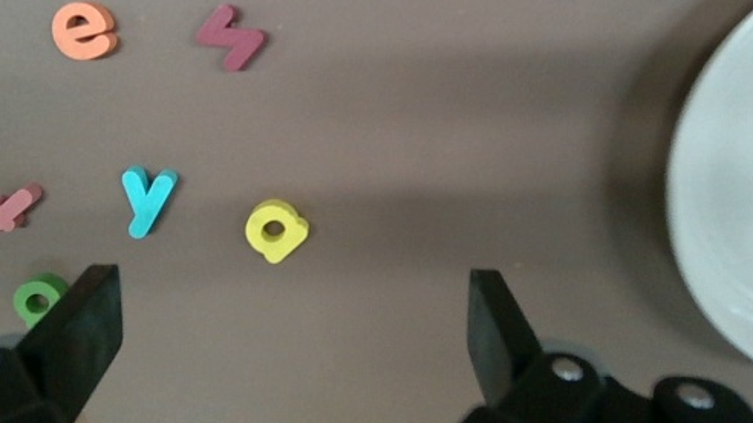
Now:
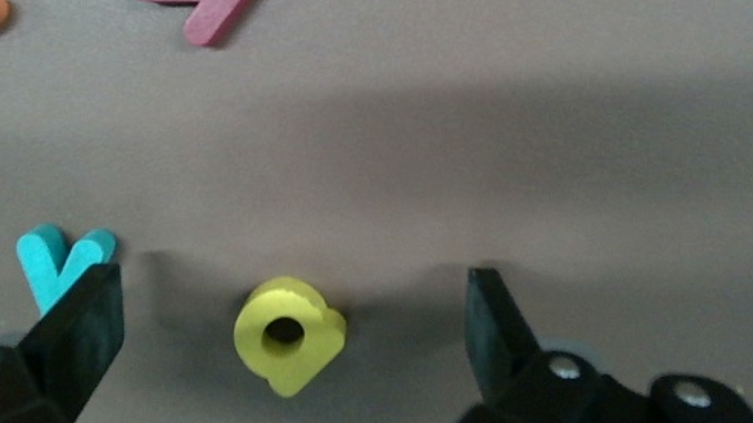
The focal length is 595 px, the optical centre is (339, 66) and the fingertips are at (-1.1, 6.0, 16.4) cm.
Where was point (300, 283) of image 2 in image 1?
[284, 202]
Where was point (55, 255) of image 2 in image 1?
[144, 183]
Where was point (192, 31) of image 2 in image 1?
[228, 63]
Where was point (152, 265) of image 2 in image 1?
[199, 190]
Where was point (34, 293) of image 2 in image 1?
[132, 204]
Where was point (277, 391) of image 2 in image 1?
[269, 260]
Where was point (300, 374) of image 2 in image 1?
[282, 251]
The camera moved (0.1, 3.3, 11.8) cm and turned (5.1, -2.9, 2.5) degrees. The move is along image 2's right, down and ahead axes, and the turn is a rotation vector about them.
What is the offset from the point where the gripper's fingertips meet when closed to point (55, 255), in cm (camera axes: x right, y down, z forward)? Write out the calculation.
Same point in image 1: (144, 183)
Lens distortion: small
Corrected for the turn = (144, 183) rotated by (-5.1, 2.9, -2.5) degrees = (179, 245)
Shift in x = 179 - 55 = 124 px
Pixels from centre = 179 - 339 = -160 px
Depth = (focal length · move right - pixels from centre · move ahead) / shift = (595 · 0.1 - (-160) · 11.8) / 124 = (59.5 - (-1888)) / 124 = 1947.5 / 124 = 15.7 cm
Right of the camera = (x - centre x) · depth / focal length = (55 - 339) · 15.7 / 595 = -7.5 cm
Down from the camera = (y - centre y) · depth / focal length = (255 - 66) · 15.7 / 595 = 5.0 cm
Offset = (right, down, depth) - fingertips = (-7.5, 5.0, 15.7) - (-1.1, 6.0, 16.4) = (-6.4, -1.0, -0.7) cm
If I closed now, would that point be between the fingertips? no
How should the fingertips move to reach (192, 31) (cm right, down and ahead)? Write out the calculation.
Same point in image 1: (228, 63)
Lens distortion: small
Corrected for the turn = (228, 63) rotated by (-5.1, 2.9, -2.5) degrees = (260, 120)
Shift in y = 120 - 31 = 89 px
Pixels from centre = 120 - 66 = 54 px
Depth = (focal length · move down - pixels from centre · move ahead) / shift = (595 · 3.3 - 54 · 11.8) / 89 = (1963.5 - 637.2) / 89 = 1326.3 / 89 = 14.9 cm
Right of the camera = (x - centre x) · depth / focal length = (192 - 339) · 14.9 / 595 = -3.7 cm
Down from the camera = (y - centre y) · depth / focal length = (31 - 66) · 14.9 / 595 = -0.9 cm
Offset = (right, down, depth) - fingertips = (-3.7, -0.9, 14.9) - (-1.1, 6.0, 16.4) = (-2.6, -6.9, -1.5) cm
If I closed now, would that point be between the fingertips? no
